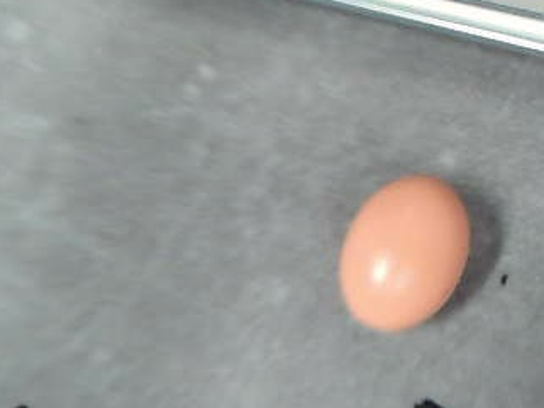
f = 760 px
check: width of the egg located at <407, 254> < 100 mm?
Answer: Yes
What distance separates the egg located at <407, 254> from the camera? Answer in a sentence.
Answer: The depth of the egg located at <407, 254> is 0.264 m.
